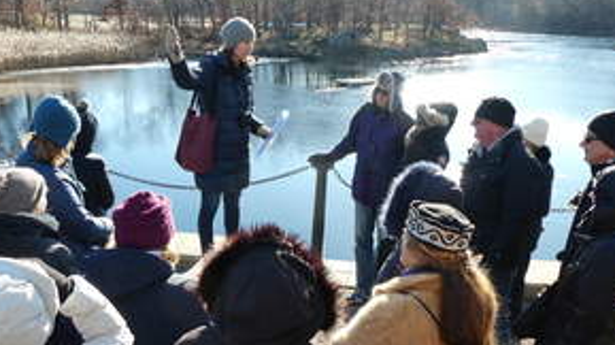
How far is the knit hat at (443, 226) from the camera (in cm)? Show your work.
Endpoints: (406, 217), (473, 235)
Real size ≈ 20.5 cm
Apparent size = √((473 - 406)² + (235 - 217)²) = 69 px
Focal length ≈ 610 px
Depth = focal length · real size / apparent size = 610 · 20.5 / 69 = 181.2 cm
